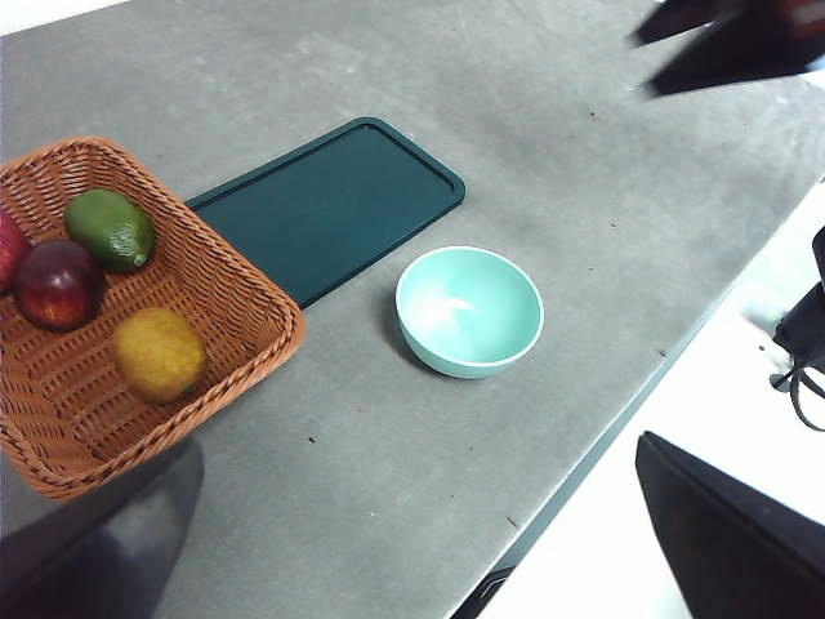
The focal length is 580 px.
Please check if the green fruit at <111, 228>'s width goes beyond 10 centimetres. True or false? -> False.
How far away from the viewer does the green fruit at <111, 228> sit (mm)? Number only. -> 453
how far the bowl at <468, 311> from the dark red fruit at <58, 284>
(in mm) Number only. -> 317
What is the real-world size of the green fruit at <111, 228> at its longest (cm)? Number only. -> 7.4
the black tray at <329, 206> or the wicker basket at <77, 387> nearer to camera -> wicker basket
